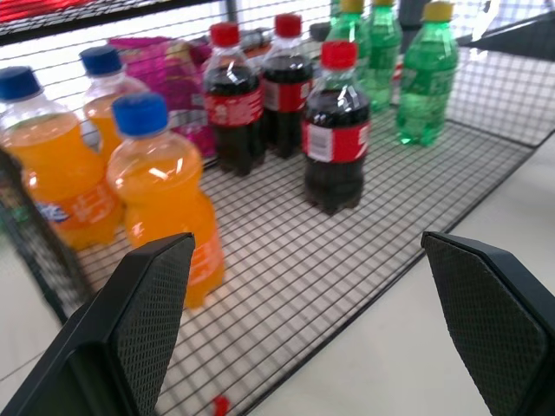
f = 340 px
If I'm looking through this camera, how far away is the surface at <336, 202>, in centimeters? Roughly 32.3cm.
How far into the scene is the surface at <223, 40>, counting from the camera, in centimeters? Close to 30.9cm.
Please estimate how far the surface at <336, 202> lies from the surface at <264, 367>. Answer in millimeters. My estimate is 162mm.
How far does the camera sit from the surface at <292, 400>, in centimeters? 20.8cm or so.
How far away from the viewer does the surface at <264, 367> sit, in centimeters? Close to 22.5cm.
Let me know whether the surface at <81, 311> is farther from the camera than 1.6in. yes
